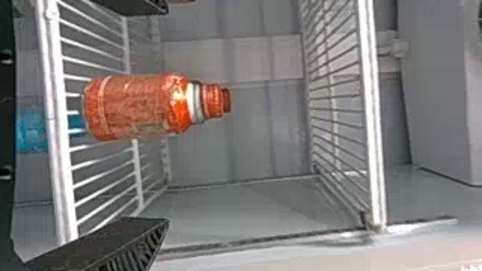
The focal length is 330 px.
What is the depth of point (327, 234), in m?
0.34
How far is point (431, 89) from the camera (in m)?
0.55
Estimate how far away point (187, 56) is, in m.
0.61
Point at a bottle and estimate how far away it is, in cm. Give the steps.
Pixel: (142, 106)
Opposite edges: (84, 110), (224, 100)
Size in the image = sqrt((224 - 84)**2 + (110 - 100)**2) = 140 px
Actual size ~ 13.4 cm
Distance from the camera = focal length * actual size / size in the image = 330 * 13.4 / 140 = 31.6 cm
